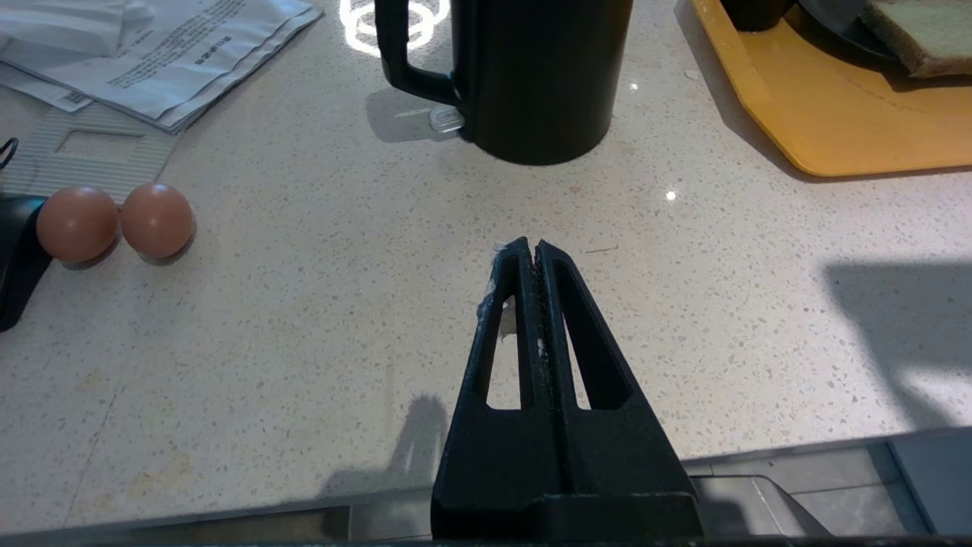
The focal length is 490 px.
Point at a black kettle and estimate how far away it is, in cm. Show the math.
Position in the image: (531, 76)
Edge pixels: (388, 82), (616, 82)
Span in the image = 616 - 388 = 228 px
Physical span ≈ 16.8 cm
Depth = focal length * physical span / span in the image = 490 * 16.8 / 228 = 36.1 cm
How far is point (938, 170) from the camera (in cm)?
39.4
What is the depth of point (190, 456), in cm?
29.4
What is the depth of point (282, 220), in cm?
38.1
